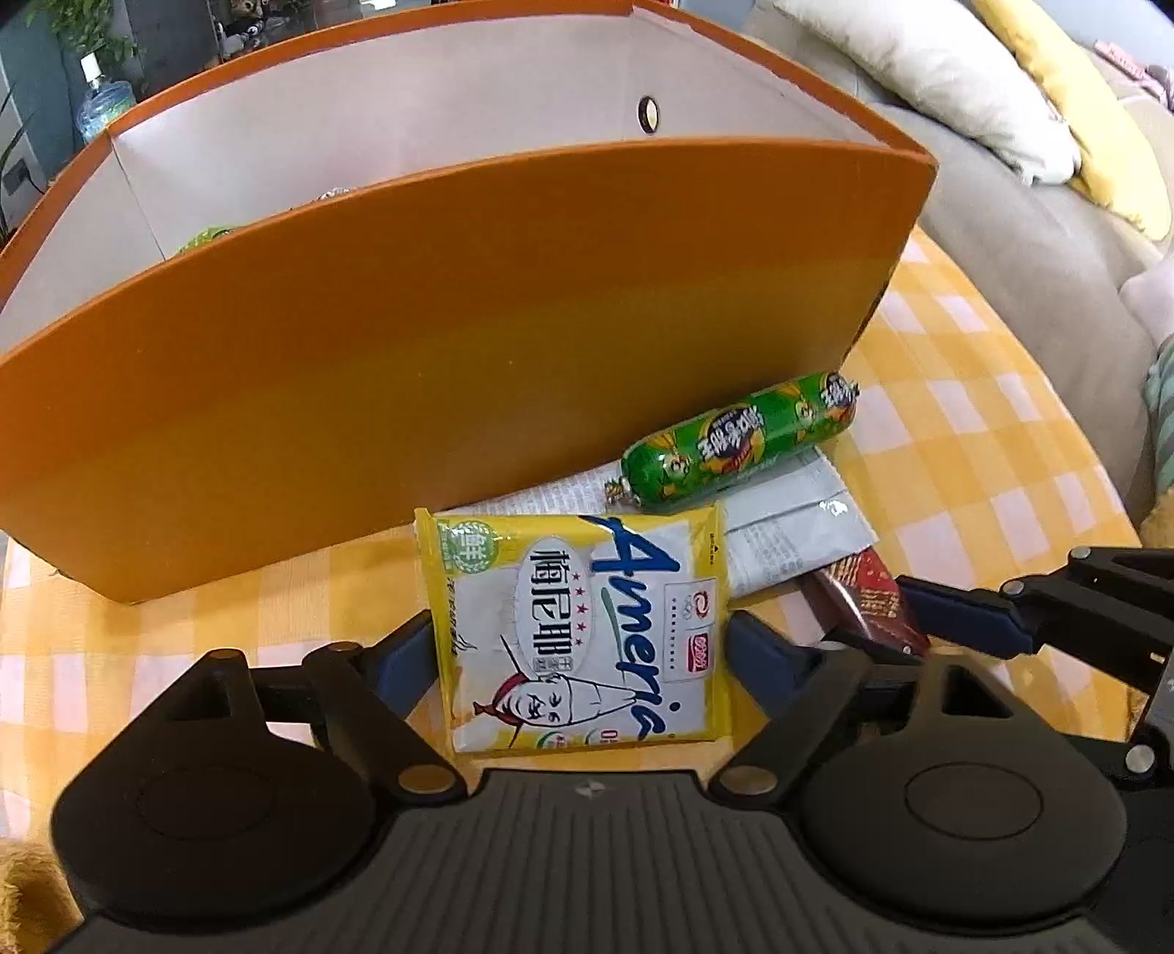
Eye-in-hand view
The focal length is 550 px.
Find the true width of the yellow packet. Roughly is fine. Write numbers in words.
three inches

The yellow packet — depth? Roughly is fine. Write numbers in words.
five inches

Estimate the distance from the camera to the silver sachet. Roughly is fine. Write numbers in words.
six inches

